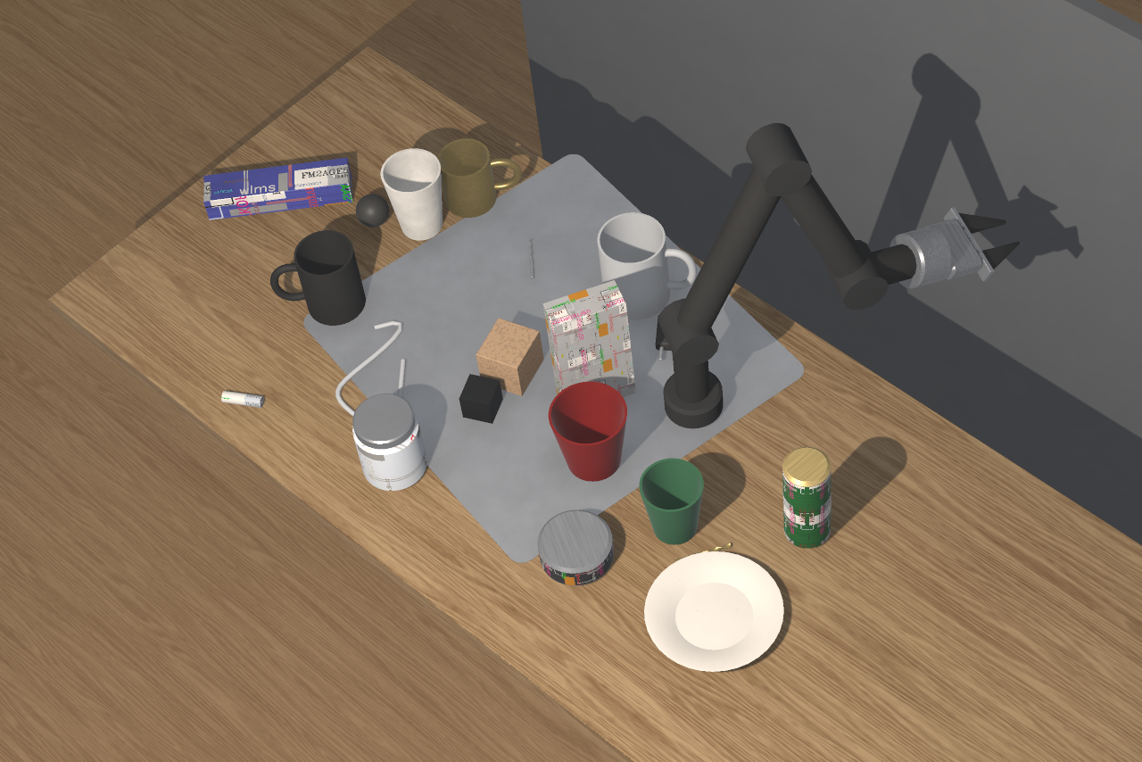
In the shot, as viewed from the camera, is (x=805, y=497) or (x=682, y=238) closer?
(x=805, y=497)

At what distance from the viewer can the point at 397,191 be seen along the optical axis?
113.31 inches

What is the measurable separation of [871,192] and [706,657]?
0.804 meters

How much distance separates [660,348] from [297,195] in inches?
20.91

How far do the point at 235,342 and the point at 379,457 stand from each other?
0.323m

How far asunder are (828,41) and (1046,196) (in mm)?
343

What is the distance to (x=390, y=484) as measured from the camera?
8.920 feet

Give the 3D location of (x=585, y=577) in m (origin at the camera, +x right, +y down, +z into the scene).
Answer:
(0.017, 0.221, 2.620)

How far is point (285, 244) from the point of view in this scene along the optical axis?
9.772ft

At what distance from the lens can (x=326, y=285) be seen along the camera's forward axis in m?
2.829

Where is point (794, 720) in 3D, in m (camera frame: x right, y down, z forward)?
(0.241, 0.366, 2.511)

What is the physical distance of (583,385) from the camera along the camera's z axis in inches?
105.91

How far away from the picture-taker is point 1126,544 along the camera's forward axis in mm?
2606

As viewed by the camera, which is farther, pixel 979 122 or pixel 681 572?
pixel 979 122

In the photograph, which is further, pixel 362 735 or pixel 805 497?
pixel 362 735

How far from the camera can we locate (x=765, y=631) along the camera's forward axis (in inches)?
101.02

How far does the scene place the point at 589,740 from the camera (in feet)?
11.463
